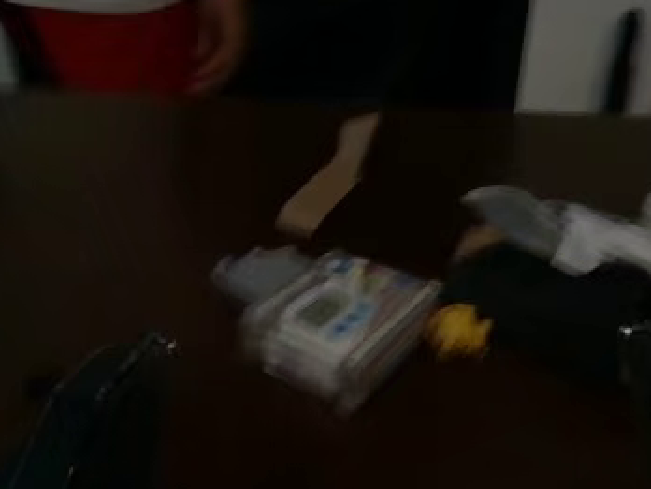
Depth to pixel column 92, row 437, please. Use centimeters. Approximately 8 cm.
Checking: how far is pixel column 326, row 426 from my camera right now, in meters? Approximately 0.32 m.
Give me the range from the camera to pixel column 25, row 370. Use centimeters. Approximately 35 cm.
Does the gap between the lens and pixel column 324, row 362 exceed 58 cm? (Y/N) N.
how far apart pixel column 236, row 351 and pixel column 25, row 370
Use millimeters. Approximately 98 mm.
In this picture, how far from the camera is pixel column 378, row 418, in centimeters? Approximately 32 cm.
